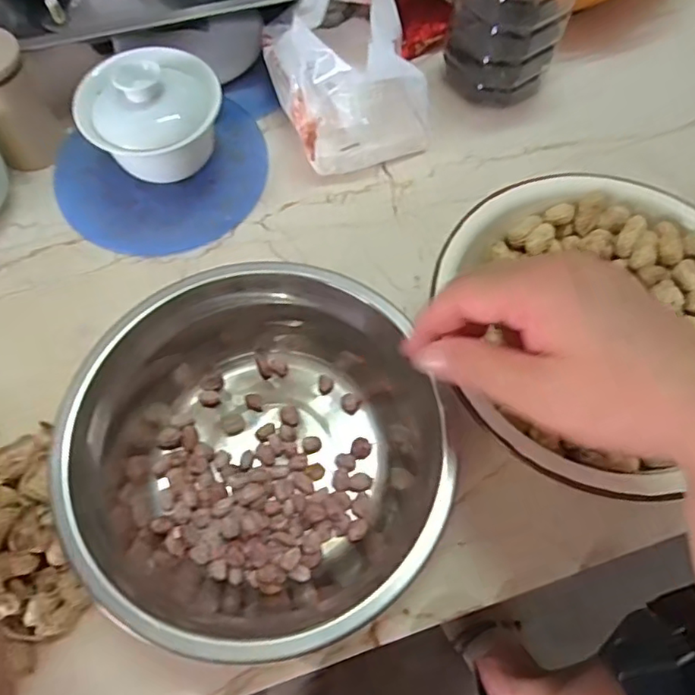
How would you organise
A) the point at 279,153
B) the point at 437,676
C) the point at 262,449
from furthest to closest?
the point at 437,676
the point at 279,153
the point at 262,449

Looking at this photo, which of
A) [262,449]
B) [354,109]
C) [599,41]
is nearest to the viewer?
[262,449]

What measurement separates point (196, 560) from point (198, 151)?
0.265 m

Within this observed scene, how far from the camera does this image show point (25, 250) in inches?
16.02

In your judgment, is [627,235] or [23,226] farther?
[23,226]

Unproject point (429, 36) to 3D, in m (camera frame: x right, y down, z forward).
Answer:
(0.069, -0.265, 0.484)

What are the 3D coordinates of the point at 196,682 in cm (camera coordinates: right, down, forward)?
(-7.5, 16.7, 29.6)

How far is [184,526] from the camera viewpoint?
12.68 inches

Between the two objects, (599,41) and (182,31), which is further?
(599,41)

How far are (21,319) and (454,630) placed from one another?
57.7 centimetres

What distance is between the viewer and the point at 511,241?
1.193 ft

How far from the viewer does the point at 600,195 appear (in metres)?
0.354

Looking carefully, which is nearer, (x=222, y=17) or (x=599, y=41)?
(x=222, y=17)

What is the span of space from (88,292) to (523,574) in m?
0.322

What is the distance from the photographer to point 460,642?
68.5cm

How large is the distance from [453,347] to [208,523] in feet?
0.580

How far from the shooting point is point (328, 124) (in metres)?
0.400

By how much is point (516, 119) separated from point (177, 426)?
13.76 inches

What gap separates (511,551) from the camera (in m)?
0.326

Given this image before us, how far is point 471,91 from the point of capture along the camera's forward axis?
0.456m

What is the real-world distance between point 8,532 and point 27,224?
227 mm

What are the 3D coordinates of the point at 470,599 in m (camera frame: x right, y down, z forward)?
(0.066, 0.136, 0.316)

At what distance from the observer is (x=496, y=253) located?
1.155ft
